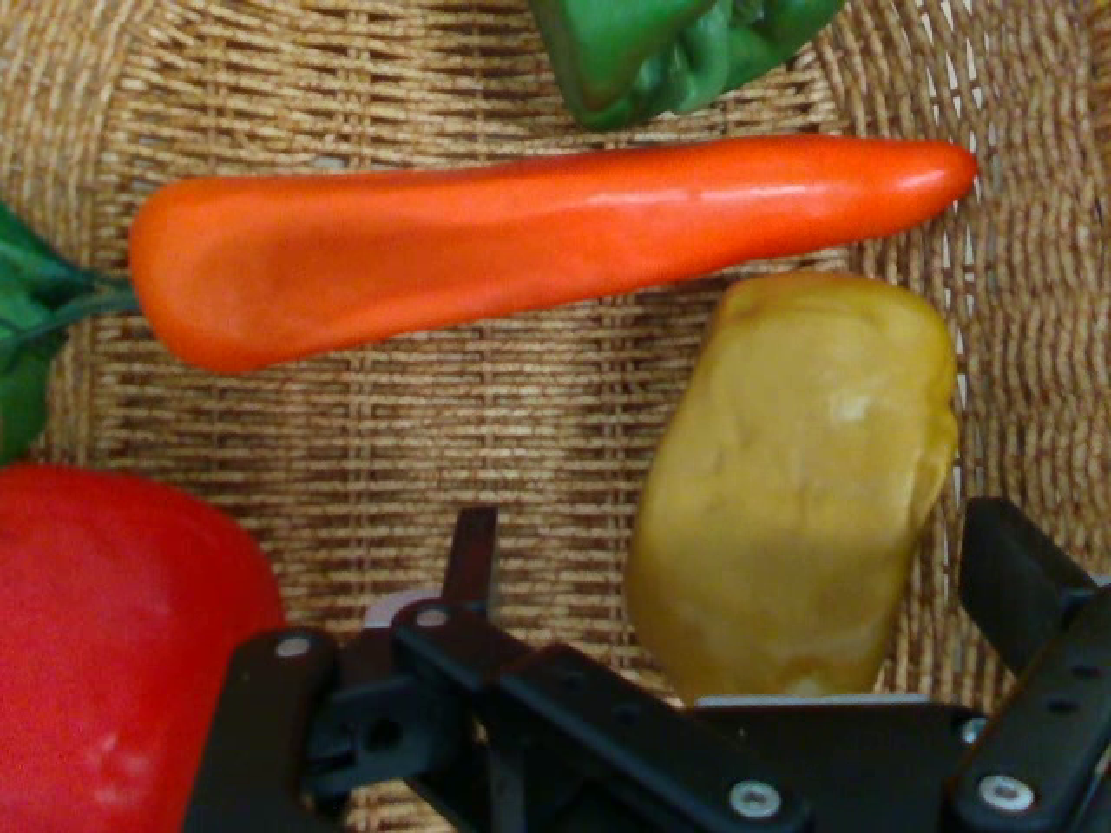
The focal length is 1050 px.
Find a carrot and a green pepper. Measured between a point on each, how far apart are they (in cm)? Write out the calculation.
Carrot: pixel (521, 233), depth ≈ 21.6 cm
Green pepper: pixel (669, 54), depth ≈ 21.0 cm
Offset in the image plane ≈ 4.5 cm
Depth offset = 21.6 - 21.0 = 0.6 cm
Distance = √(offset in the image plane² + depth offset²) = √(4.5² + 0.6²) = 4.5 cm
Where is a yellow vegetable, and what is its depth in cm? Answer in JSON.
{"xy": [799, 479], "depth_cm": 19.2}
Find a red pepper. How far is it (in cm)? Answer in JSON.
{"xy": [103, 641], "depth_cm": 17.9}
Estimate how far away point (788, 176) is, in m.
0.22
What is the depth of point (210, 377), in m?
0.25
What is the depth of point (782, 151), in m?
0.22
